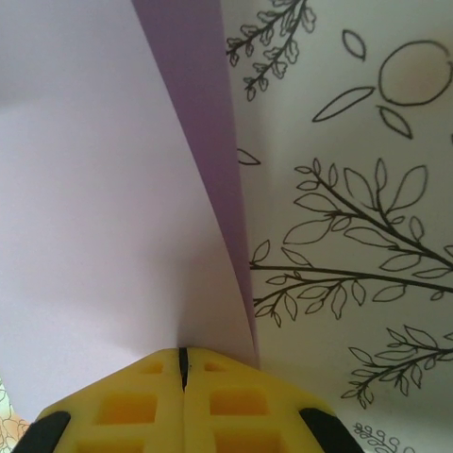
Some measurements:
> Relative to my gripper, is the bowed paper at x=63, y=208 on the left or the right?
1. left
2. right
1. left
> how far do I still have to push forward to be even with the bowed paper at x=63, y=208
1.3 cm
